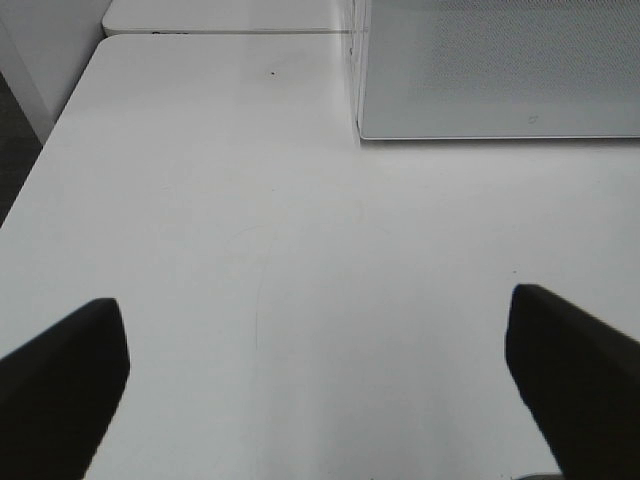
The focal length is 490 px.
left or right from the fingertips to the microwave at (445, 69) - right
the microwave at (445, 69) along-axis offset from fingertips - 15.0 in
